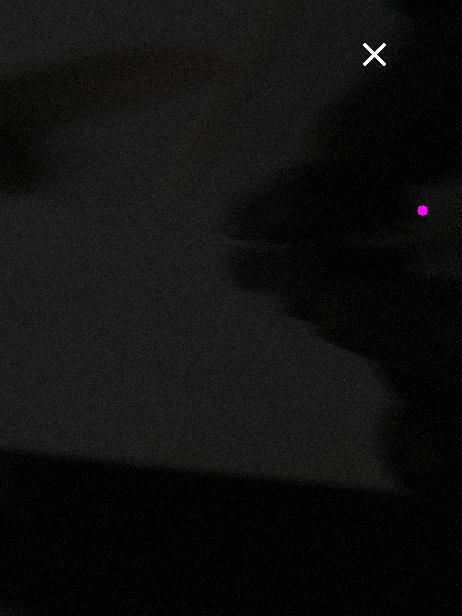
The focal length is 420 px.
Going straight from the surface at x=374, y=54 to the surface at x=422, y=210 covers 44 mm.
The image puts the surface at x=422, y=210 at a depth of 85 mm.
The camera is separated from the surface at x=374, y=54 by 99 mm.
